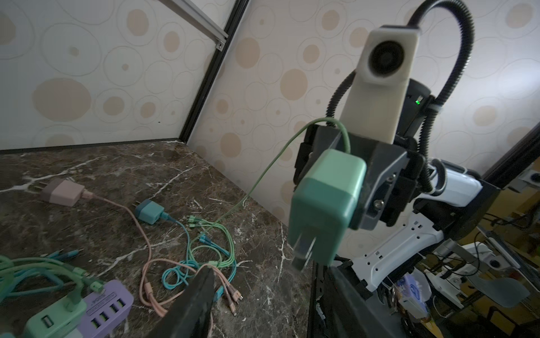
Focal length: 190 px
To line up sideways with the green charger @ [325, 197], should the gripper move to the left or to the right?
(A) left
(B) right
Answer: B
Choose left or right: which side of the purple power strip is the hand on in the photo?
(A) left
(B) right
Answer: B
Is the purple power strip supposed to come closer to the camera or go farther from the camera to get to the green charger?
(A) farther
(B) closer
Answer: B
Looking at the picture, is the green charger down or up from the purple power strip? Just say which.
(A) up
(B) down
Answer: A
